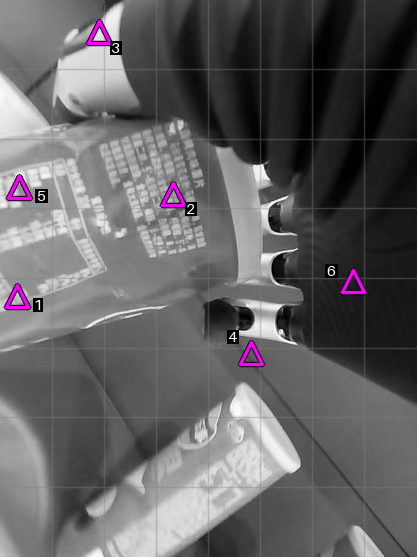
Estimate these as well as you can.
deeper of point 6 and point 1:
point 1
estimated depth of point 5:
3.1 in
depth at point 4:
15.4 in
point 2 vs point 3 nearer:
point 3
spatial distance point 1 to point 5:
1.3 in
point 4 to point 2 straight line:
13.8 in
